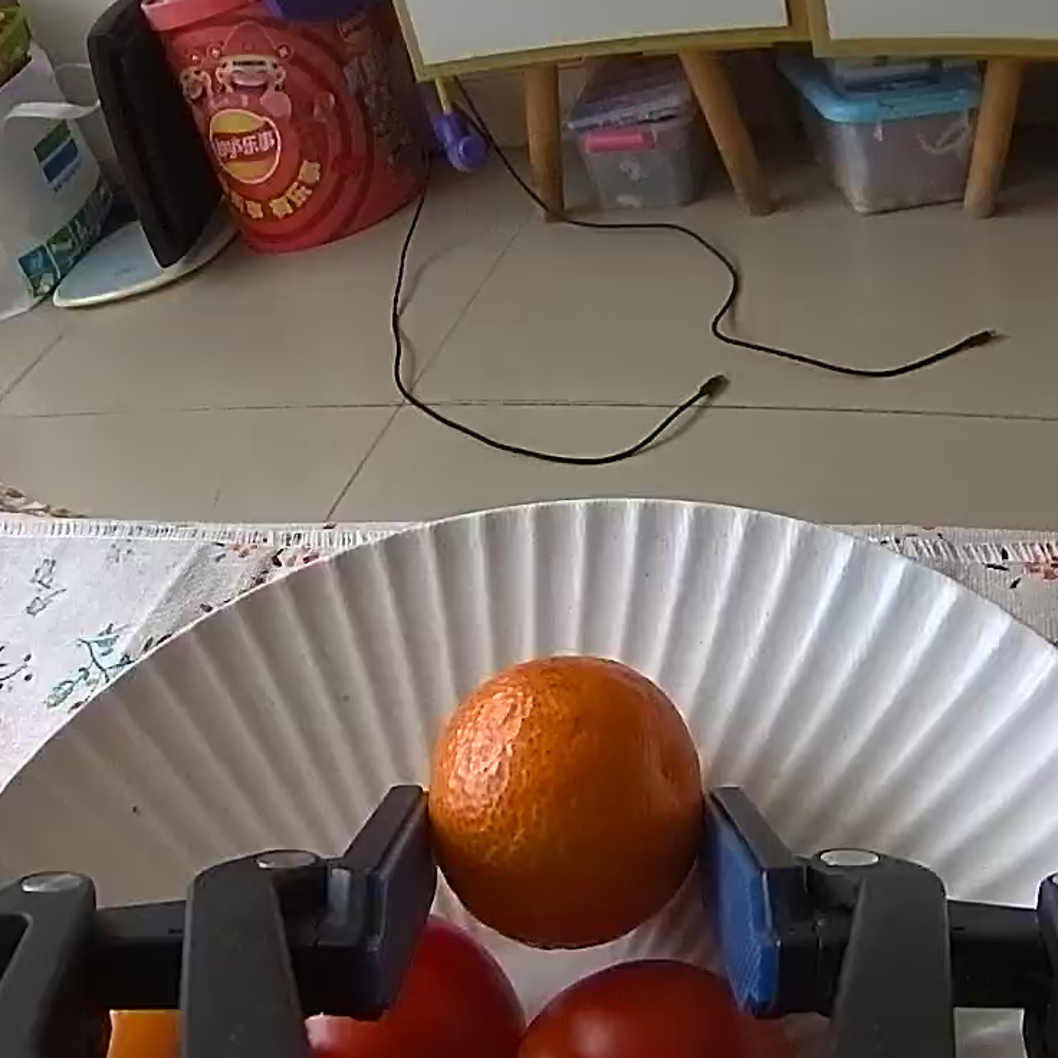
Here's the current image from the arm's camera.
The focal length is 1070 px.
How wide is the mandarin at x=565, y=799, for grasping purposes? I need it in centimeters. A rough figure will do. Digits only.
3

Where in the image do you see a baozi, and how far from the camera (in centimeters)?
not in view

